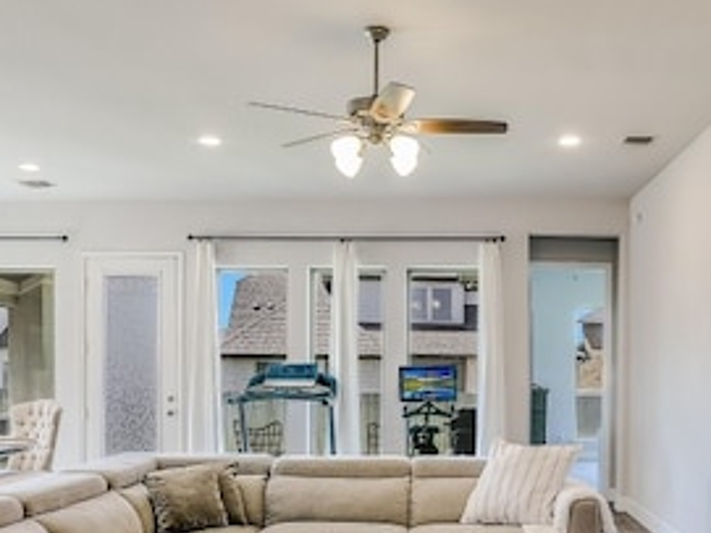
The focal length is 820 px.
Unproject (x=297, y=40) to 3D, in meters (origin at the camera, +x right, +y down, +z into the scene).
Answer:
(-0.24, -1.03, 4.02)

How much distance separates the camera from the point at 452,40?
393cm

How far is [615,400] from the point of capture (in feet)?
23.7

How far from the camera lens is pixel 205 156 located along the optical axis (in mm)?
6255

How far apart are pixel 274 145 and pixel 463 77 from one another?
6.07 ft

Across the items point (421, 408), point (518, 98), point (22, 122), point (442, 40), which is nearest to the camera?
point (442, 40)

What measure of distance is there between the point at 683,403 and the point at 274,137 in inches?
131

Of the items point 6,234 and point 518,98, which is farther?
point 6,234

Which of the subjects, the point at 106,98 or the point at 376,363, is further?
the point at 376,363

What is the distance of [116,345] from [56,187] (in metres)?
1.48

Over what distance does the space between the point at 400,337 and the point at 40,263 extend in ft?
11.2

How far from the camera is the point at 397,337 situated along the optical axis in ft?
25.0

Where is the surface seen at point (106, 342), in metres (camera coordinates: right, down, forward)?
(-2.26, 0.74, 7.90)

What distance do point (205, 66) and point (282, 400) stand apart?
3.86 meters

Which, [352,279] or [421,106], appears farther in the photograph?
[352,279]

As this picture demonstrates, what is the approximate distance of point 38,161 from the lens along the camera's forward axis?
6.60 meters

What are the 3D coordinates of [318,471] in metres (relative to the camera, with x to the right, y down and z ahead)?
(-0.20, 1.21, 4.78)

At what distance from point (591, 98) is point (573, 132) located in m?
0.68

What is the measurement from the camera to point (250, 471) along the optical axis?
4.88 m

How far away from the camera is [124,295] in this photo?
795 cm

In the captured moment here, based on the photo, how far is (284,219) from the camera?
25.4ft

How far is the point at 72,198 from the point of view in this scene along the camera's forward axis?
26.0 feet

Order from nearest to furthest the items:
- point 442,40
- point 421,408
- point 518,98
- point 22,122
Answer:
point 442,40 → point 518,98 → point 22,122 → point 421,408
